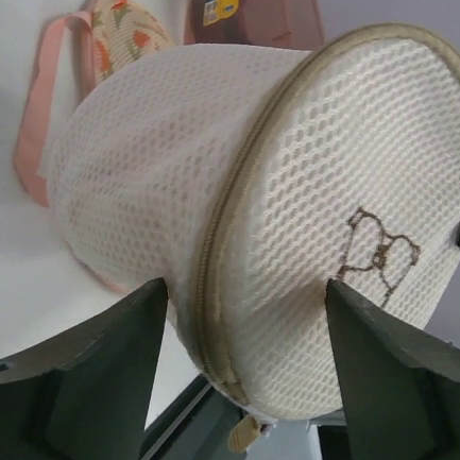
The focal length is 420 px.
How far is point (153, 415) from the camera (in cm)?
41.3
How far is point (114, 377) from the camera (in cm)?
9.6
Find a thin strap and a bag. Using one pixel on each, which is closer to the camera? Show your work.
Thin strap: pixel (35, 123), depth ≈ 31.5 cm
Bag: pixel (244, 174), depth ≈ 12.0 cm
Comparison: 12.0 < 31.5
Closer to the camera: bag
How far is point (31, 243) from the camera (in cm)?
29.9
